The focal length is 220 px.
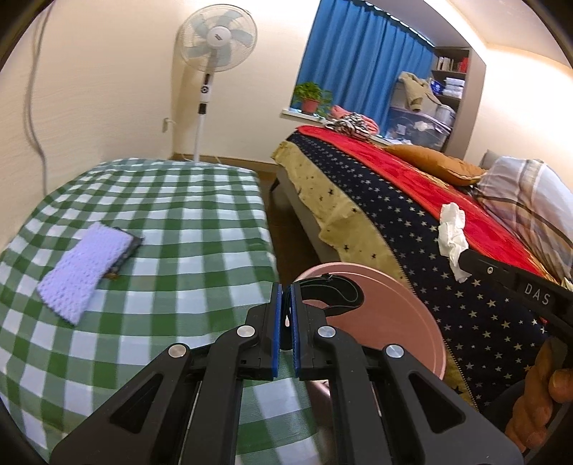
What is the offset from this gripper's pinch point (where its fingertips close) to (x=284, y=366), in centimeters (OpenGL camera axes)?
(-0.2, -8.0, -3.6)

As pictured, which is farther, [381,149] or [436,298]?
[381,149]

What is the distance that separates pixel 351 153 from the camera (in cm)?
57.5

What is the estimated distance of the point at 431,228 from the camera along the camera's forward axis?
0.309 m

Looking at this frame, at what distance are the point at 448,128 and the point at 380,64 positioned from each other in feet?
3.369

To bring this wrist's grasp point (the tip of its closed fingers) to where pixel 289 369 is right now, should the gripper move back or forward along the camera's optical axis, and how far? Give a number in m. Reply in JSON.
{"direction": "forward", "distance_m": 0.035}

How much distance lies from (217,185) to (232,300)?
12.25 inches

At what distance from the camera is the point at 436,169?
2.266 ft

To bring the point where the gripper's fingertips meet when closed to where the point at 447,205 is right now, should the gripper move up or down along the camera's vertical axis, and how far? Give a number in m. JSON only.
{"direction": "up", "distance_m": 0.066}

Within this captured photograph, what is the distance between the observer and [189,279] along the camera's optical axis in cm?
23.1

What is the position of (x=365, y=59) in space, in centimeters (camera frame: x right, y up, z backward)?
(83.9, 186.3, -168.7)

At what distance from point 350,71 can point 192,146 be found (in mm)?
1781

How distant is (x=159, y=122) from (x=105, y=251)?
3.501ft

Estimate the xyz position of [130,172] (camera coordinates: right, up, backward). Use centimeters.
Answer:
(-37.9, 14.9, -42.4)

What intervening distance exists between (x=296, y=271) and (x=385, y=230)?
501mm

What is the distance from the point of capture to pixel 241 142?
57.14 inches

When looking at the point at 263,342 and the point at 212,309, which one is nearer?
the point at 263,342

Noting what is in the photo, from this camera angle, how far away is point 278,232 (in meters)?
1.050

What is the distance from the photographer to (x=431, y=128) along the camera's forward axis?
5.578 ft

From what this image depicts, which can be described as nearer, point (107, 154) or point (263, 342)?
point (263, 342)

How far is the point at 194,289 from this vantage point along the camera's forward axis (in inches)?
8.67

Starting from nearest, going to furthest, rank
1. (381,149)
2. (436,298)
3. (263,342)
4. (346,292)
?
(263,342)
(346,292)
(436,298)
(381,149)

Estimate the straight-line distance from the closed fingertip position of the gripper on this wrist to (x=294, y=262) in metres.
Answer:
0.771

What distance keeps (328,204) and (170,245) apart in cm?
46.4

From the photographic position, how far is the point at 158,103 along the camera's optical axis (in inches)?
32.62

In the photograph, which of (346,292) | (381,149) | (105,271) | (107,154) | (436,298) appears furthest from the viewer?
(381,149)

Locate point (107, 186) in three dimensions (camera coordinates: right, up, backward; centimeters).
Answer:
(-37.8, 10.0, -34.6)
